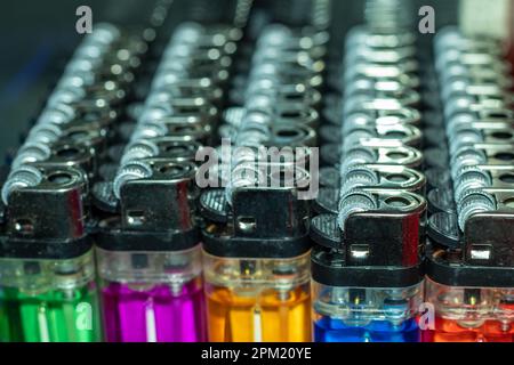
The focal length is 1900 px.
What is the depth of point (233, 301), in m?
0.434
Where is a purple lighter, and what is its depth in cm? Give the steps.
Location: (151, 257)
Edges: (151, 341), (153, 159)
Size in pixels = √((153 − 151)² + (341 − 159)²) = 182 px
Actual size ≈ 4.2 cm
Depth = focal length × actual size / size in pixels = 1900 × 4.2 / 182 = 43.8 cm
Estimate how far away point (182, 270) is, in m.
0.437
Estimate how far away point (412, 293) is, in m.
0.422
